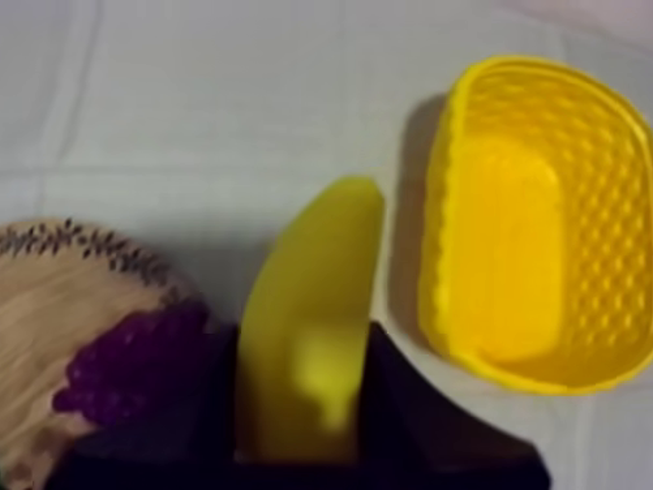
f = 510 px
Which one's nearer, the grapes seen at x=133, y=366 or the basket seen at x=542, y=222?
The grapes is closer.

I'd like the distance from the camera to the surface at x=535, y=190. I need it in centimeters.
I'd say 41.0 cm.

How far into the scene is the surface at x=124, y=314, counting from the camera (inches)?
Depth: 13.3 in.

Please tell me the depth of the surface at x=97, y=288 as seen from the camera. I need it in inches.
The camera is 13.3 in from the surface at x=97, y=288.

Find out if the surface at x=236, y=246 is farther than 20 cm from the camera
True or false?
True.

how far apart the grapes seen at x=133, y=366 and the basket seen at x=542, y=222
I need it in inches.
roughly 13.3 in

